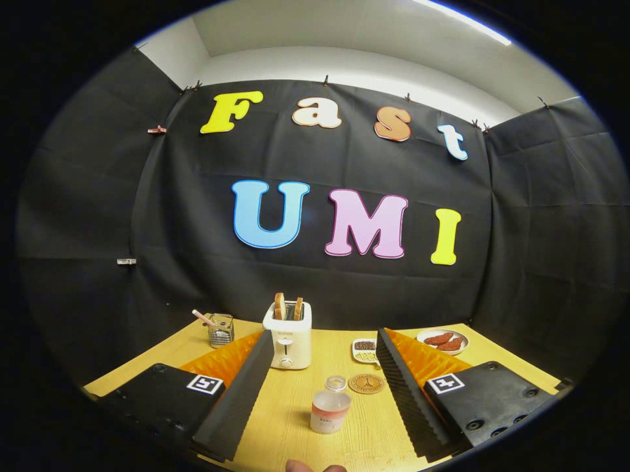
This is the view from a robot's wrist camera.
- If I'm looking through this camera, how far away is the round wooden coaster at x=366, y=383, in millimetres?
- Around 376 mm.
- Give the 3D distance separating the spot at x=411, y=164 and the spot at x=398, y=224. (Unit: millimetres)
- Somewhere around 357 mm.
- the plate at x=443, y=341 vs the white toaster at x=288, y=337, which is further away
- The plate, it's more distant.
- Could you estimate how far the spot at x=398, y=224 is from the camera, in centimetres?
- Looks like 87 cm.
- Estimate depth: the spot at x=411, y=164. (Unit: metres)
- The spot at x=411, y=164 sits about 0.91 m away.
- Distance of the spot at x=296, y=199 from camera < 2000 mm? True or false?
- True.
